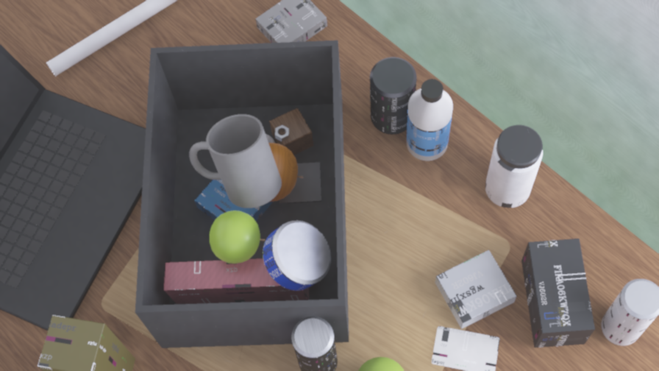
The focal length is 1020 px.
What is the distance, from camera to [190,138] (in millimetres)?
1544

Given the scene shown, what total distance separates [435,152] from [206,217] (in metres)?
0.348

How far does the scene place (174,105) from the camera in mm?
1536

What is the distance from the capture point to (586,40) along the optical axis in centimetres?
153.0

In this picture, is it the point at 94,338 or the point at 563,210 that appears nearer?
the point at 94,338

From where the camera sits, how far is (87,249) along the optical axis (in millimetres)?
1471

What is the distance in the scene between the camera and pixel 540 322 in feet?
4.371

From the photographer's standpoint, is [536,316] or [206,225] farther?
[206,225]

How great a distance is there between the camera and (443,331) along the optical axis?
1.408 meters

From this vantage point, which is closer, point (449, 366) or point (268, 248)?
point (268, 248)

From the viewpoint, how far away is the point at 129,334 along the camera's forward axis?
4.688 feet

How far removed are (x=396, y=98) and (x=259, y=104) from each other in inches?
9.26

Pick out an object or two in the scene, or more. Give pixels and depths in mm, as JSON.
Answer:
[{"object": "laptop", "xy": [59, 194], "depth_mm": 1508}, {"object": "mug", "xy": [244, 168], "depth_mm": 1301}, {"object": "card", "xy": [465, 350], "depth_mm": 1396}, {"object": "bottle", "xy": [429, 121], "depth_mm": 1408}]

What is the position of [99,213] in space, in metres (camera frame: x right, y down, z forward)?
(-0.336, 0.041, 1.492)

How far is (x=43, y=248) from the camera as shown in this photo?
1.474 m

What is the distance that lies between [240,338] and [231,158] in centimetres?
25.7

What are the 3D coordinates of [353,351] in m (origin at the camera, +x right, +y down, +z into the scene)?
(0.033, 0.228, 1.403)

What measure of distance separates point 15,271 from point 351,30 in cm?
62.6
